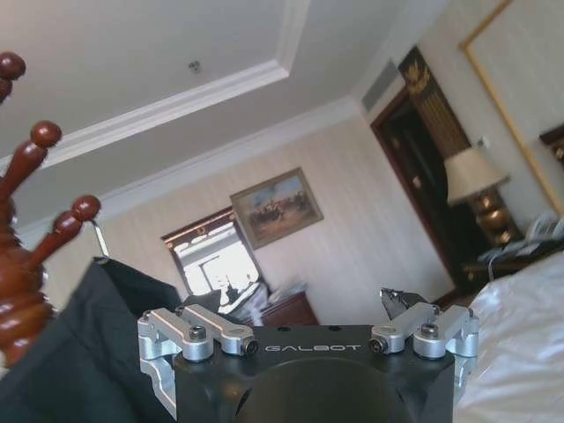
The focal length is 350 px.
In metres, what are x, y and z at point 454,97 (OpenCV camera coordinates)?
(1.329, -0.919, 2.683)

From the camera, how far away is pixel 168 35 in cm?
202.4

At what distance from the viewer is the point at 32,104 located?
2017 millimetres

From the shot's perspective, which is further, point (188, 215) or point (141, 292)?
point (188, 215)

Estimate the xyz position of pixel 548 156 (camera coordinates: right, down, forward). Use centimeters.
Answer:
(168.4, -37.5, 218.5)

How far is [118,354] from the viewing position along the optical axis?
0.350 metres

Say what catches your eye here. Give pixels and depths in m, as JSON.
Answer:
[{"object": "wooden coat stand", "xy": [27, 256], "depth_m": 0.427}]

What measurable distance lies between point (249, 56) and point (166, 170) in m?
1.483

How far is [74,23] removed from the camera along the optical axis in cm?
166.9

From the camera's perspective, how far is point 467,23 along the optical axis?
7.568ft

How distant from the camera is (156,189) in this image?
3520 millimetres

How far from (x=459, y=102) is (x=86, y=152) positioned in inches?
111.15

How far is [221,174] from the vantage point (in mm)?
3641

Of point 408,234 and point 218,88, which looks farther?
point 408,234

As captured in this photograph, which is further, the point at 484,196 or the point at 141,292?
the point at 484,196

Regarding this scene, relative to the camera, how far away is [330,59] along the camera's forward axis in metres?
2.950

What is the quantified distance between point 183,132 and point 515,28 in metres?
2.439

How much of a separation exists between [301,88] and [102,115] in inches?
67.88
